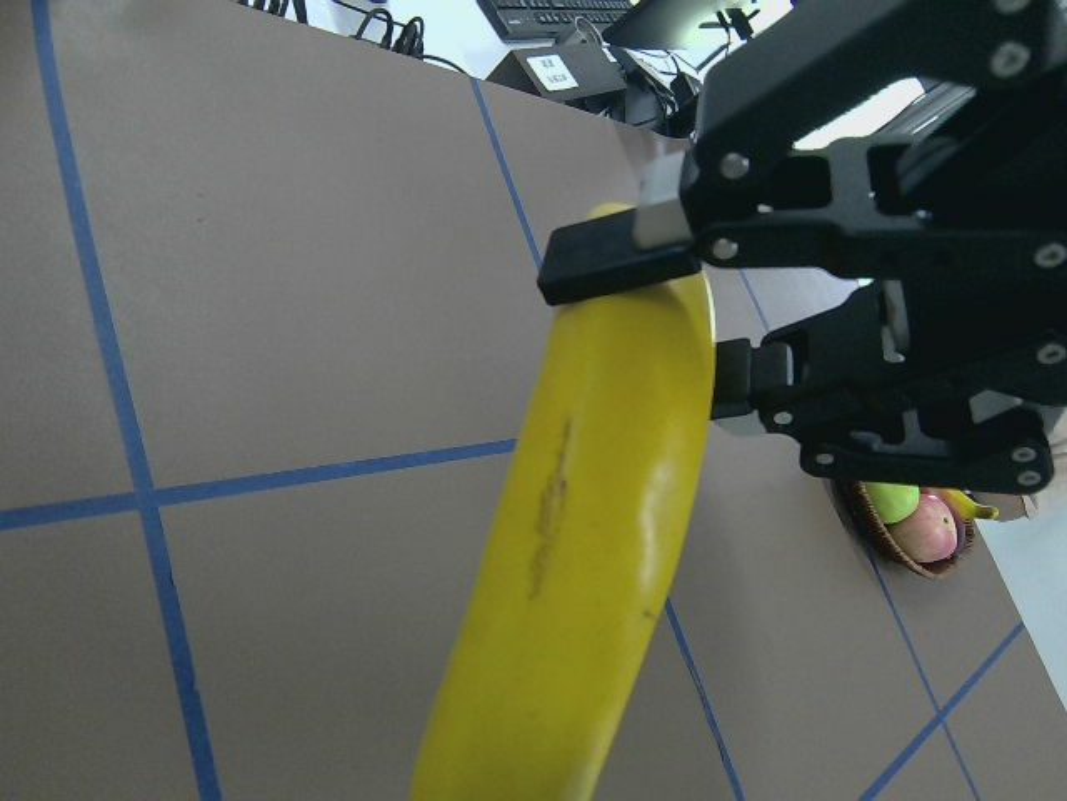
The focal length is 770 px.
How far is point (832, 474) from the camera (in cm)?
23.9
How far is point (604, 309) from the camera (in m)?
0.198
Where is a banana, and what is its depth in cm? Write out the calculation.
Position in the image: (579, 559)
Edge pixels: (495, 518), (672, 573)
Span in pixels = √((672 - 495)² + (573 - 518)²) = 185 px
Actual span ≈ 4.3 cm
Distance = focal length · actual span / span in pixels = 770 · 4.3 / 185 = 17.9 cm
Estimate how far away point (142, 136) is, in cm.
51.4
